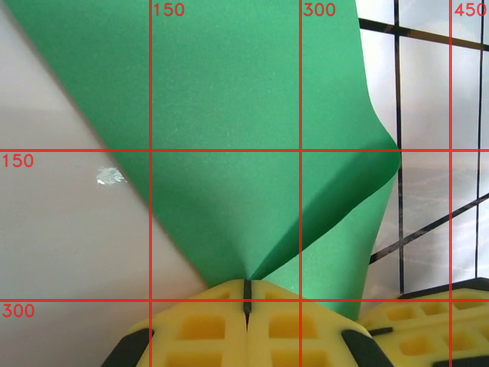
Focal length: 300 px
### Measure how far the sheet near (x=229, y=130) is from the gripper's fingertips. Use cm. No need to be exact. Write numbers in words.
five centimetres

